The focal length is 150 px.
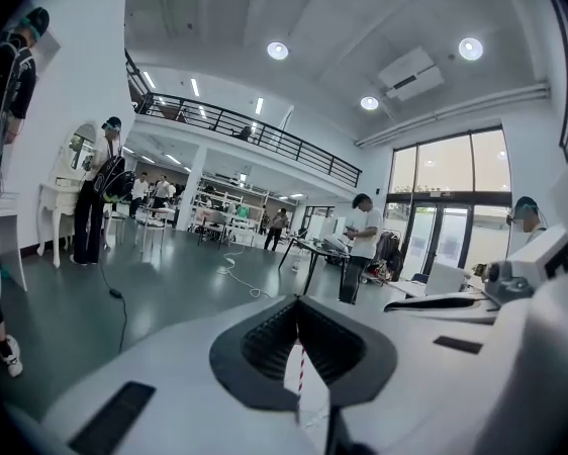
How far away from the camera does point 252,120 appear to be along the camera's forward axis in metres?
3.953

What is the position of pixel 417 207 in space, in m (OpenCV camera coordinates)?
(3.639, -0.499, 3.268)

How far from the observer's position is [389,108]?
3.296 metres

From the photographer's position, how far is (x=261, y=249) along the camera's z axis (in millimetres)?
4524

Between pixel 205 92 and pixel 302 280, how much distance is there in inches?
324.67

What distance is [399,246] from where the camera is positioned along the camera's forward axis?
357.1cm

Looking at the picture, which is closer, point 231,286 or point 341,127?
point 231,286

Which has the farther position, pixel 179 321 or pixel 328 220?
pixel 328 220

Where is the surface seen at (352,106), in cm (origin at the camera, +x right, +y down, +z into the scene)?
(243.5, -440.8, 428.8)

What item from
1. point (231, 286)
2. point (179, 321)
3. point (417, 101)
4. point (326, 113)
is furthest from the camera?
point (326, 113)

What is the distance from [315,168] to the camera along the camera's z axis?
485.3 centimetres

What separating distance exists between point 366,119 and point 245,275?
21.297 feet

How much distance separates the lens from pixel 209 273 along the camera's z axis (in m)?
2.138

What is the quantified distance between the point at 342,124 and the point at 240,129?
3615 millimetres

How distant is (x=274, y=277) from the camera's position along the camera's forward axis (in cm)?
264.5

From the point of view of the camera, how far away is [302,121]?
4741 millimetres

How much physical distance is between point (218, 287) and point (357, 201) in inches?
87.02
